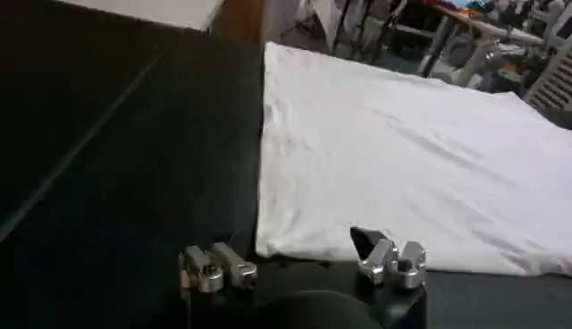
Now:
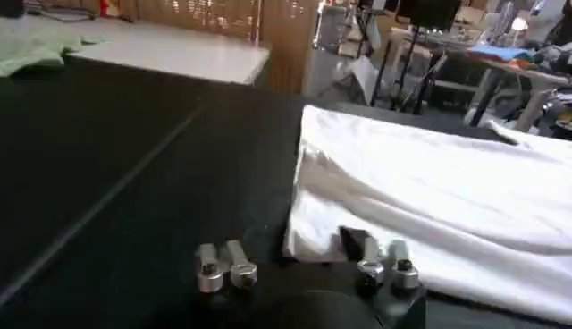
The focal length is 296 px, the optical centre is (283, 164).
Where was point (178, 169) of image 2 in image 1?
[142, 120]
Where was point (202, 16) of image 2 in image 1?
out of view
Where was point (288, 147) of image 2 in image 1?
[243, 99]
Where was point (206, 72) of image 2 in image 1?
[160, 16]
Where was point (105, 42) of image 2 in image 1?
out of view
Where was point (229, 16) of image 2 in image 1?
out of view
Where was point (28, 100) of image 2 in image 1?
out of view
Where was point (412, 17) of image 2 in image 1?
out of view
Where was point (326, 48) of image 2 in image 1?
out of view
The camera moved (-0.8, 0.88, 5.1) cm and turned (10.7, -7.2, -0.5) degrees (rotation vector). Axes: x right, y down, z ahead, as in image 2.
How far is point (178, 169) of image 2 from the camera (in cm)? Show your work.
Same point in image 1: (142, 120)
Lens distortion: small
Without the rotation = (142, 120) rotated by (-10.7, 7.2, 0.5) degrees = (187, 175)
Parallax in x = 187 - 178 = 9 px, too small to triangulate
Estimated depth ≈ 30.1 cm
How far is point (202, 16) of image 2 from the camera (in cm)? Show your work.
Same point in image 1: out of view, so can't triangulate
Estimated depth ≈ 114.4 cm
